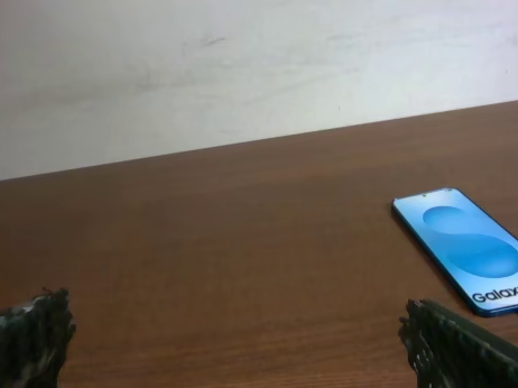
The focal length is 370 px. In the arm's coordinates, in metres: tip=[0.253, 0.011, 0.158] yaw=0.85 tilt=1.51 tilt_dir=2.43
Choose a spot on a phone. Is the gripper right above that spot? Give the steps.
Phone: at (506, 282)
Going straight down, the gripper lands: below the image
Offset right in the image ≈ 0.181 m
Offset up in the image ≈ 0.146 m
Image right, in the arm's axes = (cos(yaw), sin(yaw)) = (cos(0.85), sin(0.85)) = (0.660, 0.751)
Image up, in the arm's axes = (-sin(yaw), cos(yaw)) = (-0.751, 0.660)
Move = offset right × image right + offset up × image up = 0.181 × (0.660, 0.751) + 0.146 × (-0.751, 0.660) = (0.010, 0.232) m
New position = tip + move = (0.253, 0.011) + (0.010, 0.232) = (0.263, 0.243) m
Length of the move = √(0.010² + 0.232²) = 0.232 m
Lined up (within 0.02 m)? 0.232 ≥ 0.02, so no
